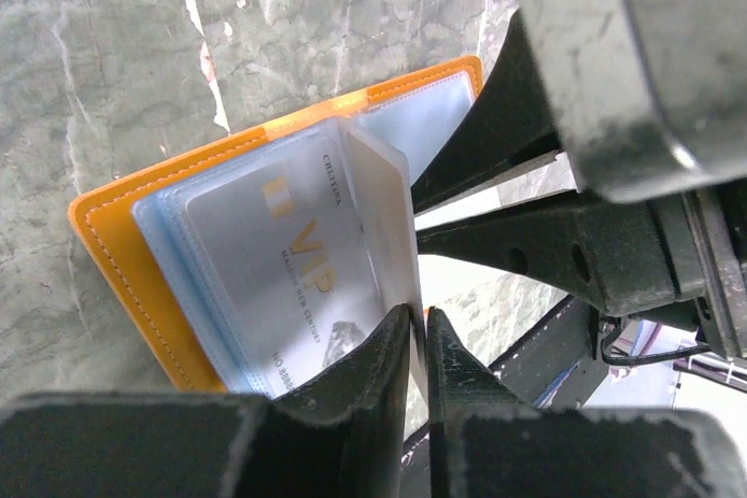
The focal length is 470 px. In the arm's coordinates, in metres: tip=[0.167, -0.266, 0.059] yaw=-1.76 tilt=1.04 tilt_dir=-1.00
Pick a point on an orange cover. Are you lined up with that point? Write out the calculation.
Orange cover: pixel (101, 219)
Where the gripper would land if it went straight down: (346, 292)
Offset right in the picture ~ -0.070 m
Offset up in the picture ~ 0.034 m
Picture right, in the arm's axes = (cos(yaw), sin(yaw)) = (cos(-1.76), sin(-1.76)) = (-0.188, -0.982)
Picture up, in the arm's axes = (-sin(yaw), cos(yaw)) = (0.982, -0.188)
Move = offset right * picture right + offset up * picture up = -0.070 * (-0.188, -0.982) + 0.034 * (0.982, -0.188) = (0.047, 0.062) m
Goal = tip + move = (0.167, -0.266) + (0.047, 0.062) = (0.214, -0.204) m
Length of the move = sqrt(0.047**2 + 0.062**2) = 0.078 m
Lined up (within 0.02 m)? 0.078 >= 0.02, so no
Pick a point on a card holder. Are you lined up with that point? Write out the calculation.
Card holder: pixel (424, 99)
Where the gripper would land if it went straight down: (346, 292)
Offset right in the picture ~ 0.053 m
Offset up in the picture ~ 0.071 m
Picture right, in the arm's axes = (cos(yaw), sin(yaw)) = (cos(-1.76), sin(-1.76)) = (-0.188, -0.982)
Picture up, in the arm's axes = (-sin(yaw), cos(yaw)) = (0.982, -0.188)
Move = offset right * picture right + offset up * picture up = 0.053 * (-0.188, -0.982) + 0.071 * (0.982, -0.188) = (0.060, -0.065) m
Goal = tip + move = (0.167, -0.266) + (0.060, -0.065) = (0.227, -0.331) m
Length of the move = sqrt(0.060**2 + (-0.065)**2) = 0.088 m
Lined up (within 0.02 m)? 0.088 >= 0.02, so no
